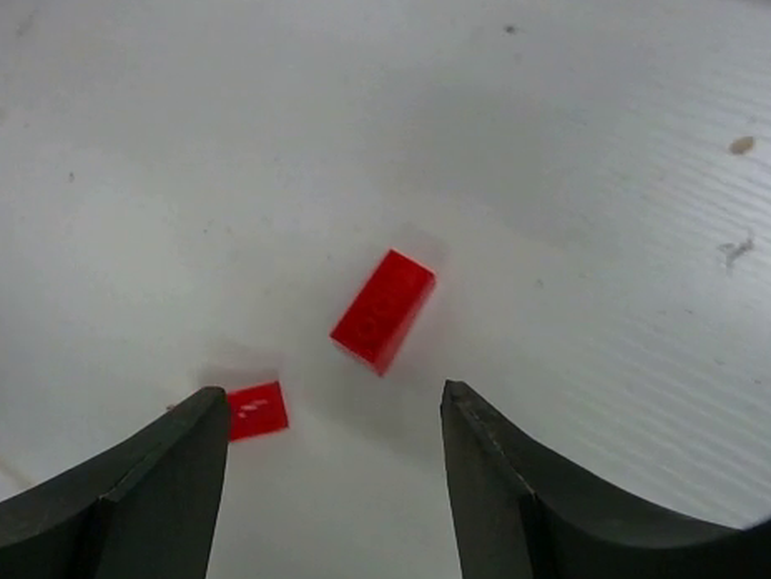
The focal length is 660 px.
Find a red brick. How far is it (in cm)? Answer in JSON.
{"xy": [384, 310], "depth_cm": 18.9}
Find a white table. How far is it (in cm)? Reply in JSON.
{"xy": [620, 160], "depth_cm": 17.8}
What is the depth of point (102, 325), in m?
0.239
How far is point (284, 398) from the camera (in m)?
0.214
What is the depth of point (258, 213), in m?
0.216
